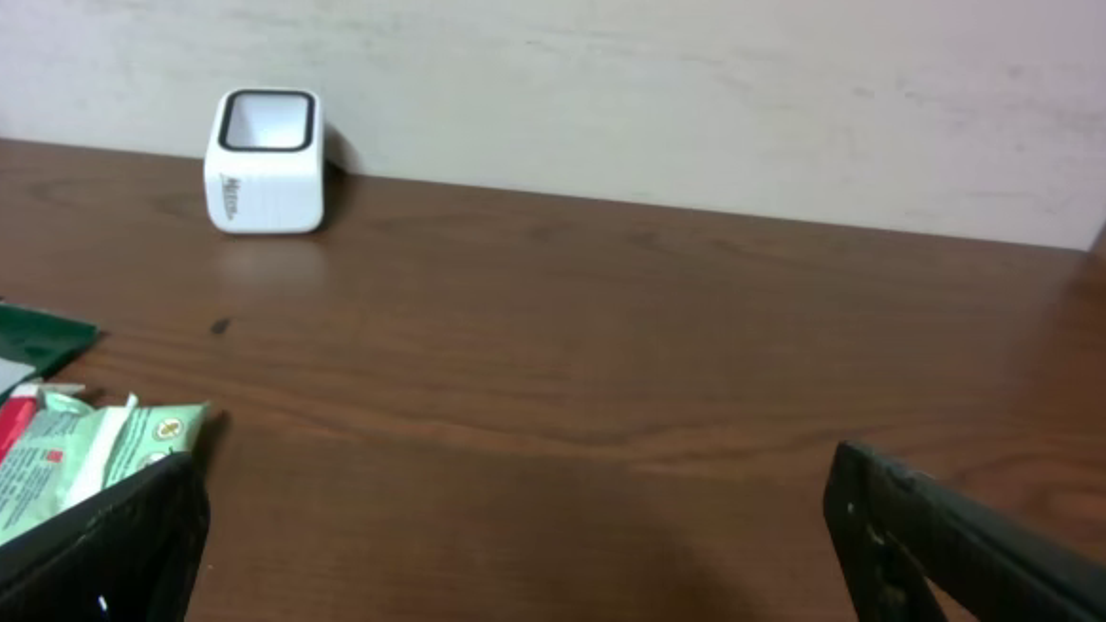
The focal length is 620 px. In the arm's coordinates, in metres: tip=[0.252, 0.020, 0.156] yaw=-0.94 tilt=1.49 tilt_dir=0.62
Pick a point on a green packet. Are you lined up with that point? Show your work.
Green packet: pixel (86, 444)
Where the gripper would land if it went straight down: below the image
Offset right in the image ≈ -0.177 m
Offset up in the image ≈ 0.133 m
Image right, in the arm's axes = (cos(yaw), sin(yaw)) = (cos(-0.94), sin(-0.94)) = (0.590, -0.808)
Image up, in the arm's axes = (-sin(yaw), cos(yaw)) = (0.808, 0.590)
Move = offset right * image right + offset up * image up = -0.177 * (0.590, -0.808) + 0.133 * (0.808, 0.590) = (0.003, 0.221) m
Target = tip + move = (0.252, 0.020) + (0.003, 0.221) = (0.255, 0.241) m
Distance to move = sqrt(0.003^2 + 0.221^2) = 0.221 m
Lined up (within 0.02 m)? 0.221 >= 0.02, so no
